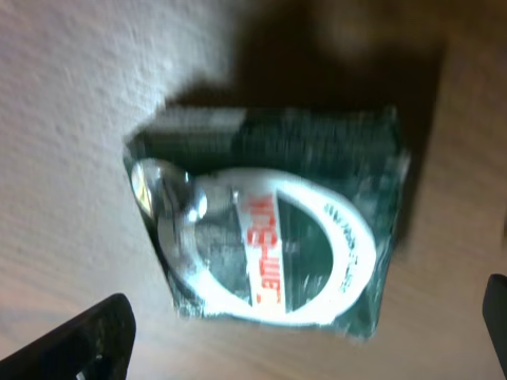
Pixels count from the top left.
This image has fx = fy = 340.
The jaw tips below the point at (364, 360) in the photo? no
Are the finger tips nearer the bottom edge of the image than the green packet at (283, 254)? yes
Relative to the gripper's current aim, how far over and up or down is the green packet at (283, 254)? 0.1 inches left, then 0.9 inches up
